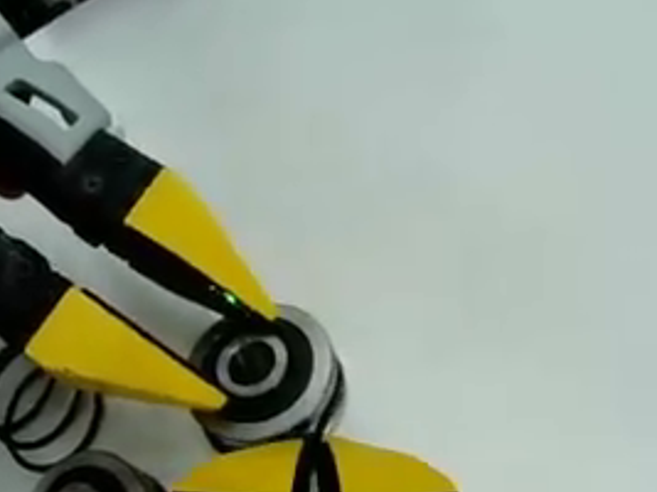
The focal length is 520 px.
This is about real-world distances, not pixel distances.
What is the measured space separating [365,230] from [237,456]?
101 mm

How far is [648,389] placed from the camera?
11.9 cm

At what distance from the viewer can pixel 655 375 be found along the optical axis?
0.12m

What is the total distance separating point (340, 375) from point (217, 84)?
19.4 centimetres

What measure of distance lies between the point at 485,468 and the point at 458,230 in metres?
0.08

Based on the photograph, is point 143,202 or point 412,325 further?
point 412,325

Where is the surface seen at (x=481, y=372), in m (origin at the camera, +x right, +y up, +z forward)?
(0.042, -0.036, 0.137)

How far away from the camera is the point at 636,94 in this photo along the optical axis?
19.4 centimetres

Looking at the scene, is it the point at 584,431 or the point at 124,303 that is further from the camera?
the point at 124,303

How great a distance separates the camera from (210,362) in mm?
134

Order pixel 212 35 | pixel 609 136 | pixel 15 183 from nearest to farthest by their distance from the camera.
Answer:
pixel 15 183
pixel 609 136
pixel 212 35

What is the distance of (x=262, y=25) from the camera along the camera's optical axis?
317 millimetres

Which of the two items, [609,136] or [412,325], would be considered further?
[609,136]

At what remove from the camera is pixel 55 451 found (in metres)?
0.15

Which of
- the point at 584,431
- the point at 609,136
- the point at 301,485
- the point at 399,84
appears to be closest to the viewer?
the point at 301,485

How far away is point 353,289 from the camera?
16.5 centimetres

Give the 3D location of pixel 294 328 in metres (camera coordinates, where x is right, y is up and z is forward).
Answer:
(-0.009, -0.022, 0.137)

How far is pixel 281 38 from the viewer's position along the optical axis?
0.969 feet

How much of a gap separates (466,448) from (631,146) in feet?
0.43

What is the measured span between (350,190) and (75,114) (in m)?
0.10

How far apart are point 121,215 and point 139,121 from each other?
0.546 feet

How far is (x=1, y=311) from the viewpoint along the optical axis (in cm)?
10.4

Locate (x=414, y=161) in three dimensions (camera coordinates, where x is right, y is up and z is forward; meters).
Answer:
(0.033, 0.032, 0.198)
